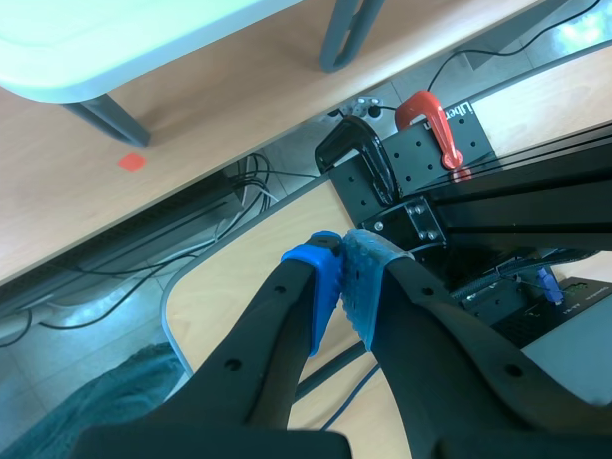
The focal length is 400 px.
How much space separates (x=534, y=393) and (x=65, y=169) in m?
0.485

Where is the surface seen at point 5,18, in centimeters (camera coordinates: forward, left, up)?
(21.8, 16.7, 11.7)

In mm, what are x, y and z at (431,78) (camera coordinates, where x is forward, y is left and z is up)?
(1208, -386, 465)

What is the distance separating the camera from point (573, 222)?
235 millimetres

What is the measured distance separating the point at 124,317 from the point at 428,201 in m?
1.044

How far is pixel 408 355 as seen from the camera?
94 millimetres

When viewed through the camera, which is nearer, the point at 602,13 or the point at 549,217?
the point at 549,217

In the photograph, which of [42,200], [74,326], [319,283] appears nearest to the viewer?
[319,283]

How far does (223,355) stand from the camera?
0.236 feet

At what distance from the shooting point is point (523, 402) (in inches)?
2.38

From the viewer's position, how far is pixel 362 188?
0.450 m

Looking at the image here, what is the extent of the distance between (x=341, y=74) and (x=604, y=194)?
0.331m

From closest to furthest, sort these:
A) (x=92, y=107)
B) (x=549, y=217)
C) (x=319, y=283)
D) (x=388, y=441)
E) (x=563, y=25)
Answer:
1. (x=319, y=283)
2. (x=549, y=217)
3. (x=92, y=107)
4. (x=388, y=441)
5. (x=563, y=25)

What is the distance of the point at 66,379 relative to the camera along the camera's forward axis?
1.136 m

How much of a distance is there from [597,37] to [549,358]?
134.7cm

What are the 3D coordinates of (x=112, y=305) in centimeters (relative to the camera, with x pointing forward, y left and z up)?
(114.4, 56.8, -22.3)

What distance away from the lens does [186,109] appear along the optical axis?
0.445 m

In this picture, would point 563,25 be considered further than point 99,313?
Yes

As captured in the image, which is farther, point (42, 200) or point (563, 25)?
point (563, 25)

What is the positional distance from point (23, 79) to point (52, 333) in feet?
3.735

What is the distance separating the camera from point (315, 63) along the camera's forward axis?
46.3 centimetres

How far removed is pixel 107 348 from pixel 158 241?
2.098 ft

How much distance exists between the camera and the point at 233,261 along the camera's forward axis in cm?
44.1
